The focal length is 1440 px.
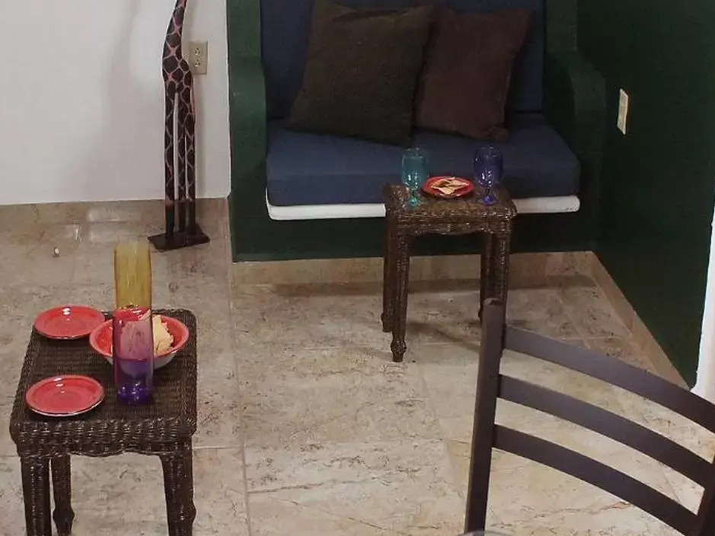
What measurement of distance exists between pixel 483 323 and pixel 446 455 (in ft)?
5.24

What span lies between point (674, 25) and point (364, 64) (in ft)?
3.30

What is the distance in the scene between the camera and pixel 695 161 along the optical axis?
3.70 meters

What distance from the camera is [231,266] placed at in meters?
4.64

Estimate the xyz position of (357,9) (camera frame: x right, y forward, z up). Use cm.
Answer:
(0, 458, 82)

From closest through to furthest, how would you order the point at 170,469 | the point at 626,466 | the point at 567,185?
the point at 170,469, the point at 626,466, the point at 567,185

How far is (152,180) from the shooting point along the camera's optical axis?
501 centimetres

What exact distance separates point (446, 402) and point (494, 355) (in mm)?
1819

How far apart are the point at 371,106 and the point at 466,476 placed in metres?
1.39

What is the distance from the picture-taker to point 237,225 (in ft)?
14.6

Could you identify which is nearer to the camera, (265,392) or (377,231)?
(265,392)

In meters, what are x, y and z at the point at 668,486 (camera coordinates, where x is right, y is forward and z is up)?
(0.73, 3.44, -0.52)

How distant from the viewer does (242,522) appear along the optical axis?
3.21 meters

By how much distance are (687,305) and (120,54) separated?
214 cm

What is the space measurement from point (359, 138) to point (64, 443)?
2.14 metres

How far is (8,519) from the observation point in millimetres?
3193

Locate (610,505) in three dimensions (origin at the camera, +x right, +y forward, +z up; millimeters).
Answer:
(575, 3325, -543)

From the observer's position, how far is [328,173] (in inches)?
167

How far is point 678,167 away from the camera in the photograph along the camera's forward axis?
3.82m

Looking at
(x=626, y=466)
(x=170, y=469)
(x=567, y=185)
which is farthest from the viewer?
(x=567, y=185)

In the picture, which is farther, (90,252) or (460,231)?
(90,252)

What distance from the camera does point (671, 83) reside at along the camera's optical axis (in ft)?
12.7
